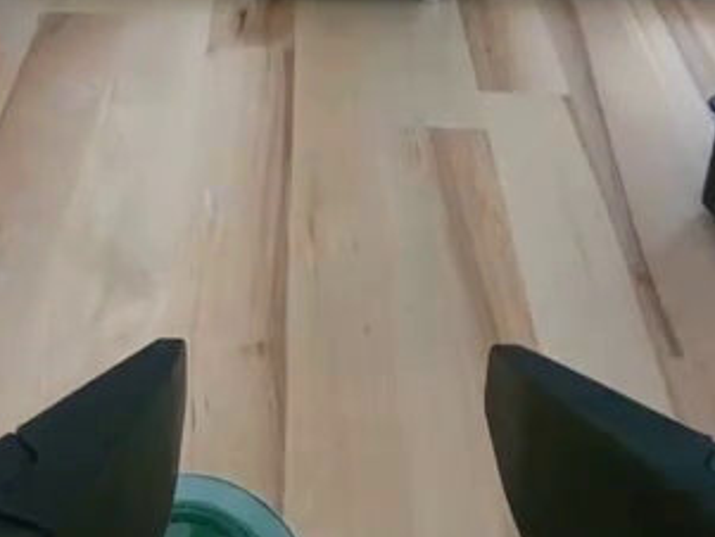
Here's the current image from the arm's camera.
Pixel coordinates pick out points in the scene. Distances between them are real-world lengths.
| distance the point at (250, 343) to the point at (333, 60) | 179 mm |
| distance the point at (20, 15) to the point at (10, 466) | 397 mm |
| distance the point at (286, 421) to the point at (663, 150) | 226 mm |
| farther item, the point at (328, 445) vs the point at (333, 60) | the point at (333, 60) |
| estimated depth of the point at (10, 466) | 66 mm |
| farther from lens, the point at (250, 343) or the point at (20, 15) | the point at (20, 15) |
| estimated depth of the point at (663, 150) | 372 mm |
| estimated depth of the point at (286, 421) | 262 mm |
